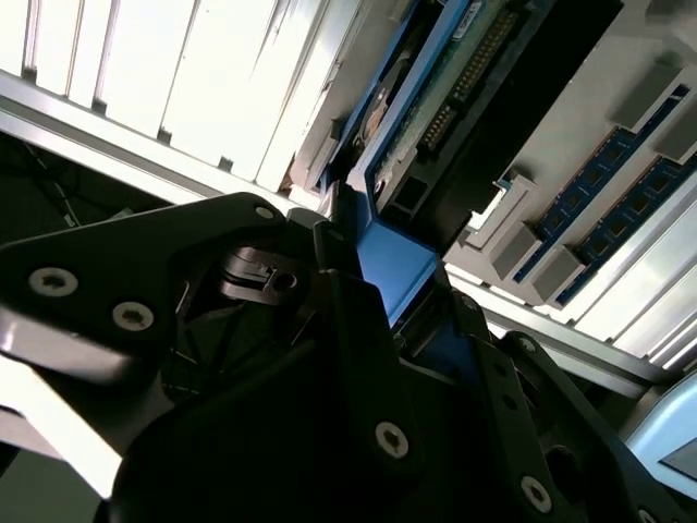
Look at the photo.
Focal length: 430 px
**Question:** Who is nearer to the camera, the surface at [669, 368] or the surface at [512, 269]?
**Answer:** The surface at [512, 269]

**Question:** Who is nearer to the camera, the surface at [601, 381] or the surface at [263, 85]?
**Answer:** The surface at [263, 85]

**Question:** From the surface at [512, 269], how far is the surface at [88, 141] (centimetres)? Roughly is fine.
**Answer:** 28 cm

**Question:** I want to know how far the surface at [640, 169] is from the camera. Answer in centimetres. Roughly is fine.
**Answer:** 26 cm

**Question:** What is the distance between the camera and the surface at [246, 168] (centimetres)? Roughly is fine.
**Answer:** 27 cm

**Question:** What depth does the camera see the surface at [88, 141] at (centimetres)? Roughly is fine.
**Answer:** 27 cm

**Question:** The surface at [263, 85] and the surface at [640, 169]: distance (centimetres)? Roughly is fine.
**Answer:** 23 cm

